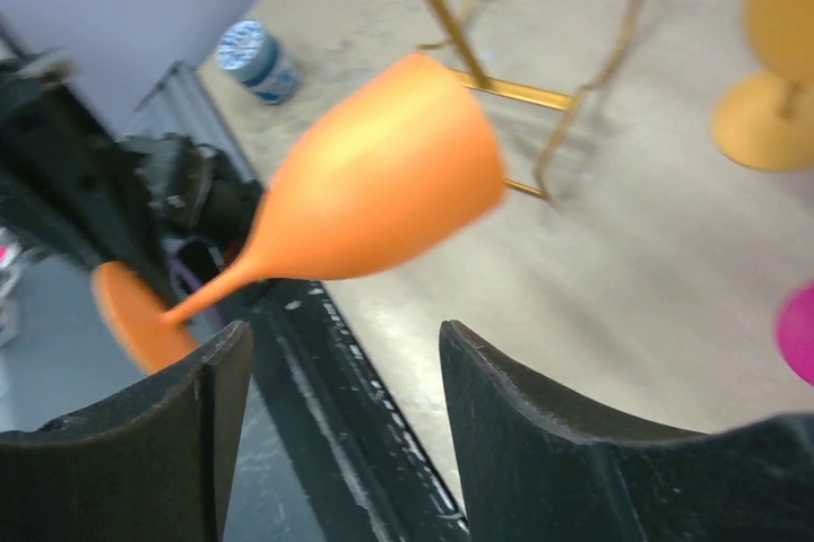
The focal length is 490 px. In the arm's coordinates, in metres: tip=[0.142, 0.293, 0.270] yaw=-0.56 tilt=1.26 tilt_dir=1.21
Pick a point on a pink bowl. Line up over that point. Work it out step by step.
Pink bowl: at (798, 315)
Spot straight below the gripper: (530, 390)
Offset right in the picture ≈ 0.161 m
Offset up in the picture ≈ 0.037 m
Picture right, in the arm's axes = (cos(yaw), sin(yaw)) = (cos(-0.56), sin(-0.56)) = (0.847, -0.531)
Picture up, in the arm's axes = (-sin(yaw), cos(yaw)) = (0.531, 0.847)
Move = offset right × picture right + offset up × picture up = 0.161 × (0.847, -0.531) + 0.037 × (0.531, 0.847) = (0.156, -0.054) m
New position = tip + move = (0.142, 0.293) + (0.156, -0.054) = (0.298, 0.239) m
Distance to move = √(0.156² + (-0.054)²) = 0.165 m
Already lined up (within 0.02 m)? 0.165 ≥ 0.02, so no
